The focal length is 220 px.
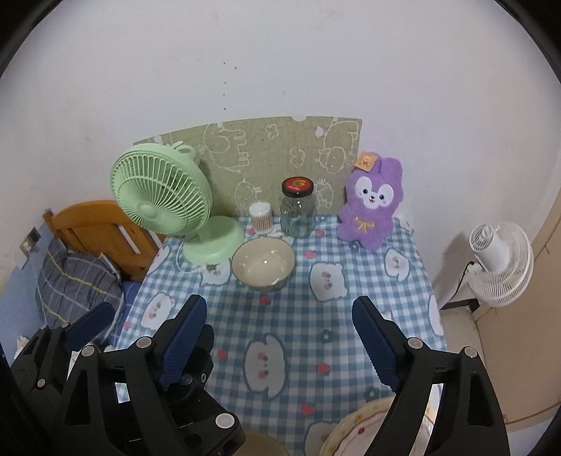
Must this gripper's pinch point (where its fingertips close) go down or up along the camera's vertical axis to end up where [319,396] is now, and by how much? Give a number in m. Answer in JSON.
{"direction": "down", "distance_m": 0.222}

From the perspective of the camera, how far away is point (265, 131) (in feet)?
1.453

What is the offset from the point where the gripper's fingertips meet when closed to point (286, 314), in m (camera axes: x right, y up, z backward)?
(0.014, -0.108, -0.277)

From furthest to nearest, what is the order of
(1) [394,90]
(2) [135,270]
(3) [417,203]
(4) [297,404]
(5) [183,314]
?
(2) [135,270] > (3) [417,203] > (1) [394,90] > (4) [297,404] > (5) [183,314]

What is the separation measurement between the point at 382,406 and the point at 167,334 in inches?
12.97

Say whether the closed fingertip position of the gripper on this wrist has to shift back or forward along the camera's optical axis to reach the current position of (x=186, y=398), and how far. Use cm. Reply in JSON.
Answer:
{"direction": "back", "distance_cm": 6.6}

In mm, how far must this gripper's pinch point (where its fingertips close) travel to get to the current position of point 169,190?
270

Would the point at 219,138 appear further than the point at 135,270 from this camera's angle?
No

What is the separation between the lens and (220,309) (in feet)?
1.386

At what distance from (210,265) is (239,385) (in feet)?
0.955

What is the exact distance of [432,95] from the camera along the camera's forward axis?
31.2 cm

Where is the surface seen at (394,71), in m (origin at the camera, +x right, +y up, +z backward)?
(0.243, 0.356, -0.299)

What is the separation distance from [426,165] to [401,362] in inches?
22.43

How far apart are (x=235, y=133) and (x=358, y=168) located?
292 millimetres

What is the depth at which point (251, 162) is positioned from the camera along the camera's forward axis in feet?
1.654

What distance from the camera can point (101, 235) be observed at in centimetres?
71.0

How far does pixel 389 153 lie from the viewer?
444mm

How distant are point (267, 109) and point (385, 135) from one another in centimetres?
27.5

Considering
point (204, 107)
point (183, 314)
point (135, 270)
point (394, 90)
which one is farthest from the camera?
point (135, 270)

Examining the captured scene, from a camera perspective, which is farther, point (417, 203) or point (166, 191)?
point (417, 203)

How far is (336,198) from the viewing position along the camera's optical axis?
557 mm

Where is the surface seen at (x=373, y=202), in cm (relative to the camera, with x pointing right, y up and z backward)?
(20.8, 8.5, -43.8)

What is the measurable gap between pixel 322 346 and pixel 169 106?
615mm

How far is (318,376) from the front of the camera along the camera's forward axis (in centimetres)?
31.4

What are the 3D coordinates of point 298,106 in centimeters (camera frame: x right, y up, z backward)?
(4.3, 28.6, -39.6)

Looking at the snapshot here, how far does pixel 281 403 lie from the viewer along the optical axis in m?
0.284

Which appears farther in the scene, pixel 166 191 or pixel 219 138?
pixel 219 138
